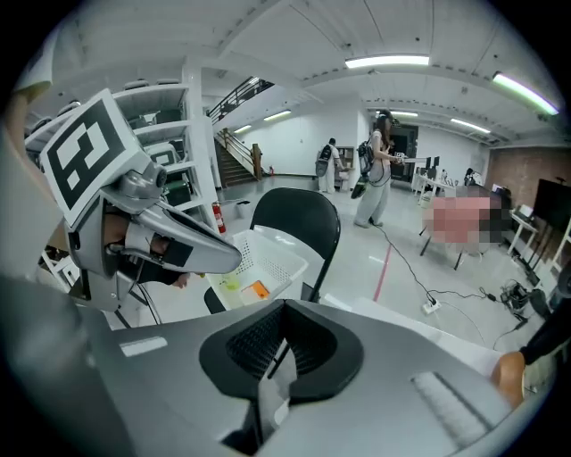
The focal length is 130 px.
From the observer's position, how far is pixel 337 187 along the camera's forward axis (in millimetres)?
3851

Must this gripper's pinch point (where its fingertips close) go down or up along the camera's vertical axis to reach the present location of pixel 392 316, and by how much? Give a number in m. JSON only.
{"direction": "down", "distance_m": 0.252}

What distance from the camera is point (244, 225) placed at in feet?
6.812

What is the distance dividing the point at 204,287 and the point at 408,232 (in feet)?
8.705

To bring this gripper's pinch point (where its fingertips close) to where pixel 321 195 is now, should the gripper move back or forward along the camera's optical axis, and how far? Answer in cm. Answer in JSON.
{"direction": "forward", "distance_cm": 34.2}

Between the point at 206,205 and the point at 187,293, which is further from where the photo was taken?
the point at 206,205

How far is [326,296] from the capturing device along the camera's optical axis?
95.1cm

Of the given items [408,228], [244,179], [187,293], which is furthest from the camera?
[244,179]

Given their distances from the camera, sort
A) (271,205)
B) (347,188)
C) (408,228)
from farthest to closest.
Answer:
(347,188)
(408,228)
(271,205)

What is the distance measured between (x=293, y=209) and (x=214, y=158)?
3955 millimetres

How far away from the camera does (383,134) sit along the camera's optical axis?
1222 mm

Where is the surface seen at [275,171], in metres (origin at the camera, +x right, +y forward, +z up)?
(-0.442, 5.368, 2.571)

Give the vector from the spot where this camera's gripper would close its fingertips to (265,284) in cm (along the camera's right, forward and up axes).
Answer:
(-8.5, 47.7, -17.9)

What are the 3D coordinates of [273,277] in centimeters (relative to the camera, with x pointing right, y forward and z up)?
(-5.6, 59.2, -20.0)

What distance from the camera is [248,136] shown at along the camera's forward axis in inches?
213.17

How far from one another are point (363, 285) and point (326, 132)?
14.151 feet

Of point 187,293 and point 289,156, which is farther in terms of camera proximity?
point 289,156

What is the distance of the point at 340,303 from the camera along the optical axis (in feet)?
2.912

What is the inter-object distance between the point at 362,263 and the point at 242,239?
3.844 feet

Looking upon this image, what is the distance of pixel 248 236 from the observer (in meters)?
0.604

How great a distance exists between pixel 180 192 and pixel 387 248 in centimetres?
239.3

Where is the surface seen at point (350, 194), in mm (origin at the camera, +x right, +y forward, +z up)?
(1757, 3400, 1060)

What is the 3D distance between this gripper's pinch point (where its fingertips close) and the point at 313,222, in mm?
378

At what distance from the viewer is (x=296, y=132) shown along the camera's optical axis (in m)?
4.061

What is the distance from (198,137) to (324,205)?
6.258ft

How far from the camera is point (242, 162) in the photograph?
15.690ft

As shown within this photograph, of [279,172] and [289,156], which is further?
[279,172]
